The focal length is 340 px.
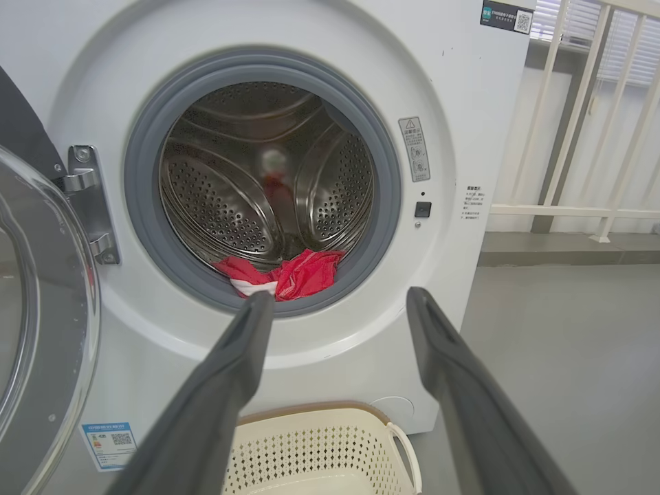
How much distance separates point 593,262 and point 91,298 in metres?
1.92

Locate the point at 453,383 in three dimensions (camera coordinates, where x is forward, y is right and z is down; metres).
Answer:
(0.070, 0.027, 0.030)

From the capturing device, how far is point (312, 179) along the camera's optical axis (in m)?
0.78

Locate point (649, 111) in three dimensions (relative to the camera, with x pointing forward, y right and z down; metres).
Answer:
(1.416, 1.456, -0.627)

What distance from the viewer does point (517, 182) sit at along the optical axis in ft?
4.90

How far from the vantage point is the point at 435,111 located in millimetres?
409

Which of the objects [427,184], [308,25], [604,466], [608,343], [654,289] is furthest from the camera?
[654,289]

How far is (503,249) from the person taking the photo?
146.8 cm

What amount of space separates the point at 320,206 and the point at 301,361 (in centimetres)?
40.2

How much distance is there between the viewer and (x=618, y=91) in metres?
1.41

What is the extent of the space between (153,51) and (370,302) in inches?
15.93

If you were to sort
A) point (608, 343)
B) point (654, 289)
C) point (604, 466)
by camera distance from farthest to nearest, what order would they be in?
1. point (654, 289)
2. point (608, 343)
3. point (604, 466)

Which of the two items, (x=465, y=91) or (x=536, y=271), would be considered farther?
(x=536, y=271)

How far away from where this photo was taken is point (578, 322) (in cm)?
104.5

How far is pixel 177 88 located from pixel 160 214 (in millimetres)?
151

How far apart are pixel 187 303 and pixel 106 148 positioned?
0.21m

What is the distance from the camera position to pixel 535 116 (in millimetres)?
1378

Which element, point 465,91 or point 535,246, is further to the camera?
point 535,246

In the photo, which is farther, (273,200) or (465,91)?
(273,200)

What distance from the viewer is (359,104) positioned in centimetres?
40.0

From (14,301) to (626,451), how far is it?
1.00 meters

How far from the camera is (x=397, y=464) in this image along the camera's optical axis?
47.0 cm

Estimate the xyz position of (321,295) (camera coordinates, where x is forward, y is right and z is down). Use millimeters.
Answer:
(489, -11, 70)
